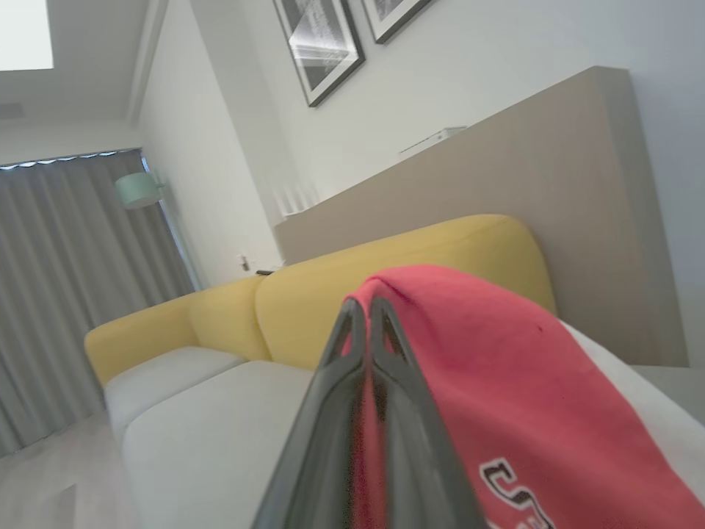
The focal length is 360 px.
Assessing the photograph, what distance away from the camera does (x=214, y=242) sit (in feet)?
8.136

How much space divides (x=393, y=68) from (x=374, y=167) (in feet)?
1.217

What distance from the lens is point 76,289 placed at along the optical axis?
2.778 meters

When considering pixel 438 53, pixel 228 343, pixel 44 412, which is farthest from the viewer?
pixel 44 412

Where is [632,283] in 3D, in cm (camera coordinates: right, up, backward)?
(58.4, -3.8, -71.4)

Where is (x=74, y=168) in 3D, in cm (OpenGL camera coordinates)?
(-220.2, 76.1, -288.9)

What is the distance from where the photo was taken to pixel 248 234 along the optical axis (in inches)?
80.32

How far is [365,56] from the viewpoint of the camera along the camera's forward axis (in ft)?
4.630

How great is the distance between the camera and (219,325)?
75.83 inches

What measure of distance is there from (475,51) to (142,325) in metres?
2.422

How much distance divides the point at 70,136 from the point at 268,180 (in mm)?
2114

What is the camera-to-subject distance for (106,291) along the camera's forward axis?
2.892 m

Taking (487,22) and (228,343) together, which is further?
(228,343)

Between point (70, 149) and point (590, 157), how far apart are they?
347.9 cm

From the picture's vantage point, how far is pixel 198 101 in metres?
1.996

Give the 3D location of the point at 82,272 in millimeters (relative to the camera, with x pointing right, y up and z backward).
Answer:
(-2098, -66, -2815)

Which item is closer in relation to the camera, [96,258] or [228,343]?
[228,343]

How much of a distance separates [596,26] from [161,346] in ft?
8.766

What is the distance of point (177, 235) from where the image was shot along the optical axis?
3165 mm

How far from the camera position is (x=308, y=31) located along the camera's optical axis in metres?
1.545

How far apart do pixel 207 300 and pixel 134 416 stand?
2.771 feet

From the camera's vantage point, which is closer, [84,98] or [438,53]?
[438,53]

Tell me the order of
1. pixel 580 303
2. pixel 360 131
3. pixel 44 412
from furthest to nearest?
pixel 44 412 → pixel 360 131 → pixel 580 303
